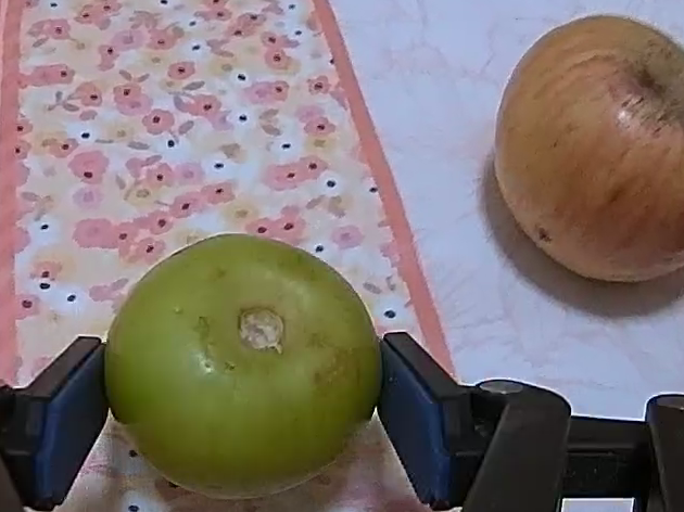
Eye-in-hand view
If the large brownish apple at (623, 165) were slid to the green apple at (243, 356), which way would it move in the image, down or up? Answer: down
So in this shot, is the large brownish apple at (623, 165) right or left of the green apple at (243, 356)? Answer: right
Is the green apple at (243, 356) narrower than 10cm or not? Answer: yes
